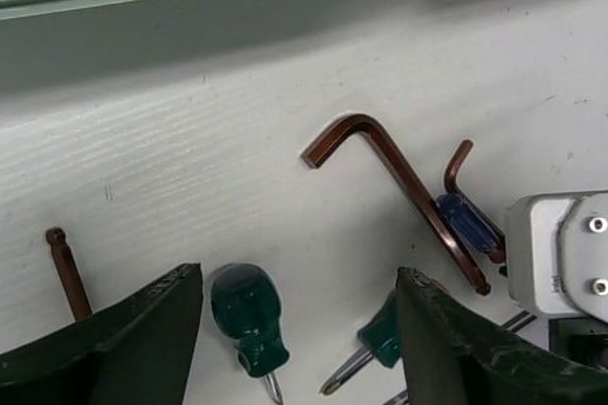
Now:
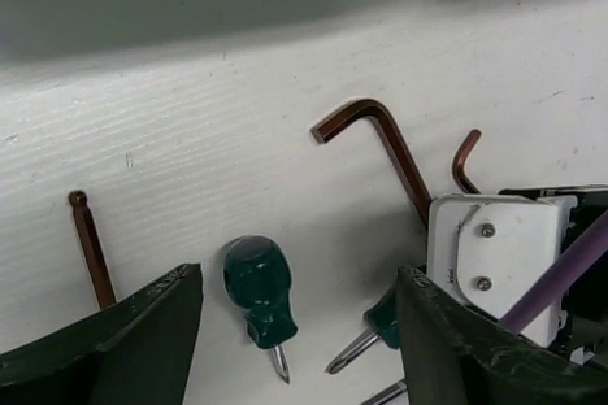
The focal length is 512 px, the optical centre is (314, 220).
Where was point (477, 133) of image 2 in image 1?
[469, 143]
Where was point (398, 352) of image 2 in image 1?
[397, 363]
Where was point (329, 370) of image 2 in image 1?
[323, 391]
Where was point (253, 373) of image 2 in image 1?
[246, 400]
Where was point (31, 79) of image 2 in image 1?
[1, 115]
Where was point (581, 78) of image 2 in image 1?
[574, 81]
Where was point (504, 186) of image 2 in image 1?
[498, 195]
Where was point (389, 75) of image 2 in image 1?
[376, 90]
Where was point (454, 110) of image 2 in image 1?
[444, 122]
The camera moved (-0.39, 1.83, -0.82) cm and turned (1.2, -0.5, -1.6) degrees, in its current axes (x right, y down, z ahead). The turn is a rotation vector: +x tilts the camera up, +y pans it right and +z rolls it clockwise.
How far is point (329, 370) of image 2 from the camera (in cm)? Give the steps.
In image 1: (323, 391)
Lens distortion: small
With the camera's turn undone = (323, 391) rotated by (-1.2, 0.5, 1.6) degrees = (323, 403)
Disparity in y = 403 - 370 = 33 px
Pixels from centre = 403 - 220 = 183 px
Depth = (focal length * move down - pixels from centre * move ahead) / disparity = (512 * 1.83 - 183 * (-0.82)) / 33 = (936.96 - (-150.06)) / 33 = 1087.02 / 33 = 32.9 cm
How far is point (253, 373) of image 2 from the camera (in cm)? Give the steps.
In image 1: (246, 400)
Lens distortion: small
With the camera's turn undone = (246, 400) rotated by (-1.2, 0.5, 1.6) degrees = (245, 410)
Disparity in y = 410 - 373 = 37 px
Pixels from centre = 410 - 220 = 190 px
Depth = (focal length * move down - pixels from centre * move ahead) / disparity = (512 * 1.83 - 190 * (-0.82)) / 37 = (936.96 - (-155.8)) / 37 = 1092.76 / 37 = 29.5 cm
